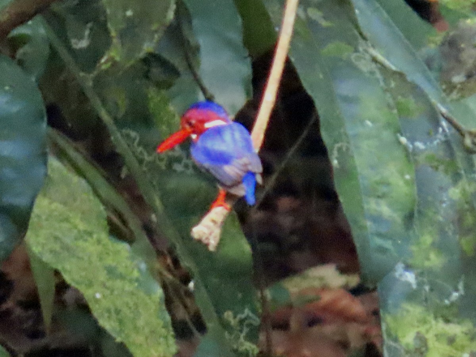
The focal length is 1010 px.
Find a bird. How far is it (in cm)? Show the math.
Location: (219, 150)
Endpoints: (187, 109), (255, 200)
Span in the image = sqrt((255 - 187)^2 + (200 - 109)^2) = 114 px
Physical span ≈ 8.6 cm
Depth = focal length * physical span / span in the image = 1010 * 8.6 / 114 = 76.2 cm
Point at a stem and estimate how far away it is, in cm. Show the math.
Location: (146, 192)
Endpoints: (47, 23), (230, 352)
Span in the image = sqrt((230 - 47)^2 + (352 - 23)^2) = 376 px
Physical span ≈ 31.4 cm
Depth = focal length * physical span / span in the image = 1010 * 31.4 / 376 = 84.3 cm
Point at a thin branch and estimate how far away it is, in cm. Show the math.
Location: (188, 57)
Endpoints: (179, 4), (207, 100)
Span in the image = sqrt((207 - 179)^2 + (100 - 4)^2) = 100 px
Physical span ≈ 8.6 cm
Depth = focal length * physical span / span in the image = 1010 * 8.6 / 100 = 86.9 cm
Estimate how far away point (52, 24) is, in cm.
88.3
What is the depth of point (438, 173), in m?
0.870
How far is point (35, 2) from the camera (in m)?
0.676
